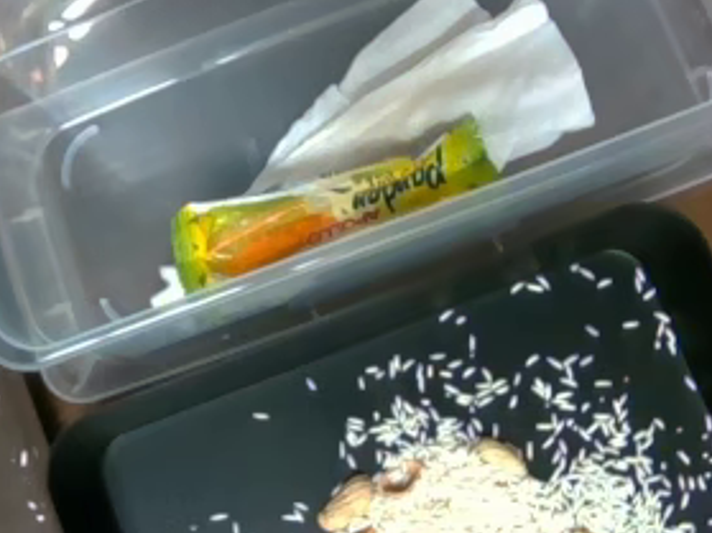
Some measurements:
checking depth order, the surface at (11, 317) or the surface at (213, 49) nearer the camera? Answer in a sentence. The nearer one is the surface at (11, 317).
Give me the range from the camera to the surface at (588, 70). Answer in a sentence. It's roughly 378 millimeters from the lens.
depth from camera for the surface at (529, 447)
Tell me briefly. Roughly 345 millimeters from the viewpoint.
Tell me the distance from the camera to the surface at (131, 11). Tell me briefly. Roughly 323 millimeters from the viewpoint.
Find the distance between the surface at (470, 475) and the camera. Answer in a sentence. It's about 342 millimeters away.
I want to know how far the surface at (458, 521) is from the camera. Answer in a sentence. The camera is 338 millimeters from the surface at (458, 521).
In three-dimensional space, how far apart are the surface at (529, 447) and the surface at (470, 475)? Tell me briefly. About 27 millimeters, straight-line.
